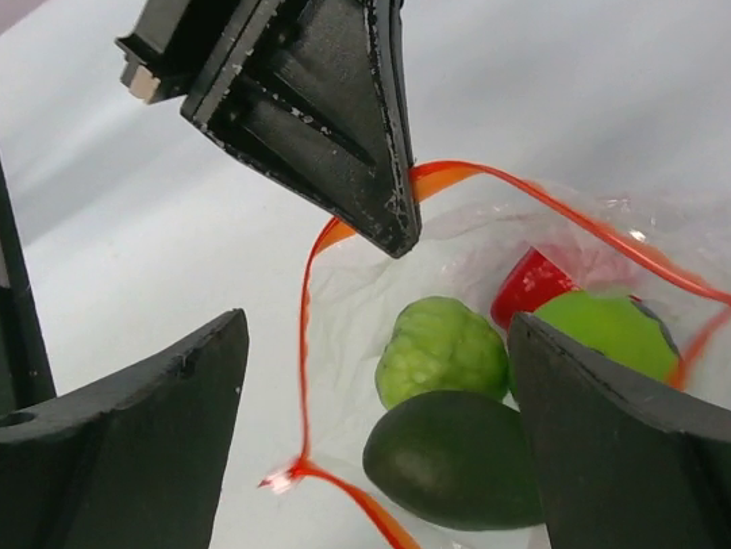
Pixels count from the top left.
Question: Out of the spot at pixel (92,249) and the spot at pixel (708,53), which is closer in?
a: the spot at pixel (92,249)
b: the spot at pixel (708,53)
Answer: b

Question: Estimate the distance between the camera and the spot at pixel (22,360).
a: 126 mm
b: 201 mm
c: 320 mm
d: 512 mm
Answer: d

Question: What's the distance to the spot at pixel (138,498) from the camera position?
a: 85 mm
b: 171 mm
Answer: a

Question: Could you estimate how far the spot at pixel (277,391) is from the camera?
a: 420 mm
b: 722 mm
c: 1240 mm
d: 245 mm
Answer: a

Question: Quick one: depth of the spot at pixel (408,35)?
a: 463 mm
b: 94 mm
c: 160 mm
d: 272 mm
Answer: a

